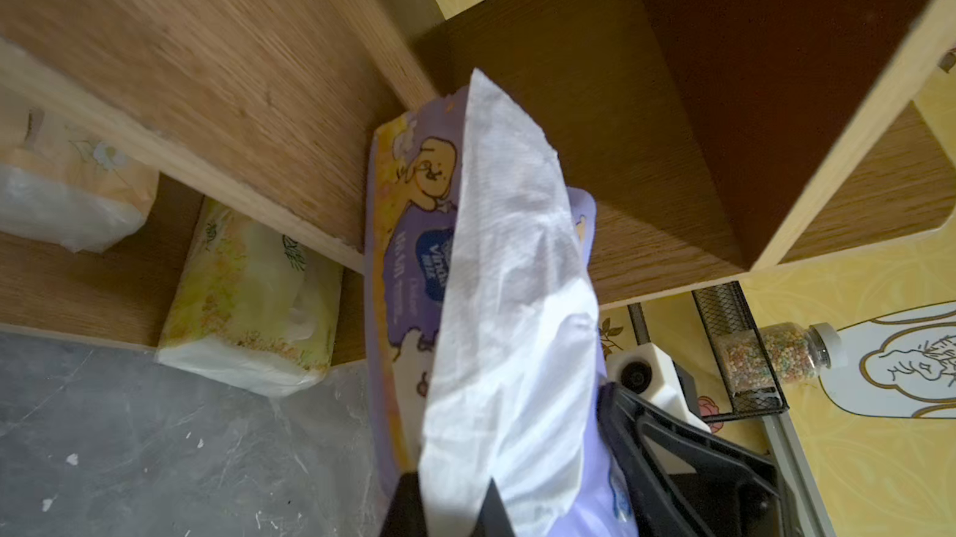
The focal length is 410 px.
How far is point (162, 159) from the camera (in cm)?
9.0
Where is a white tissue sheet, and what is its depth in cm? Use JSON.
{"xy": [511, 392], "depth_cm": 8.9}
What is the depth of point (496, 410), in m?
0.086
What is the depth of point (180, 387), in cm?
24.6
